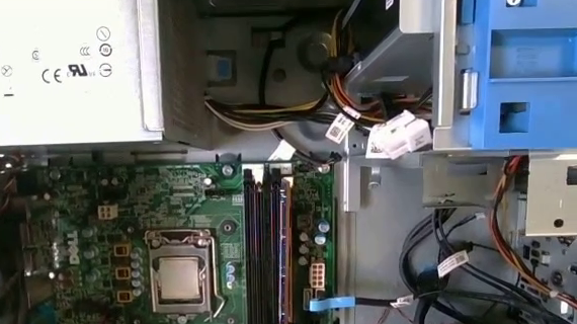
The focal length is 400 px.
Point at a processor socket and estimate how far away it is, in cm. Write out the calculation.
Location: (182, 254)
Edges: (179, 229), (189, 314)
Size in the image = √((189 - 179)² + (314 - 229)²) = 86 px
True size ≈ 6.7 cm
Depth = focal length × true size / size in the image = 400 × 6.7 / 86 = 31.2 cm
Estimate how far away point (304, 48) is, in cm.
29.8
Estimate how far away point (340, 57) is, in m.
0.230
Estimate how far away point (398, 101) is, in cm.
28.8
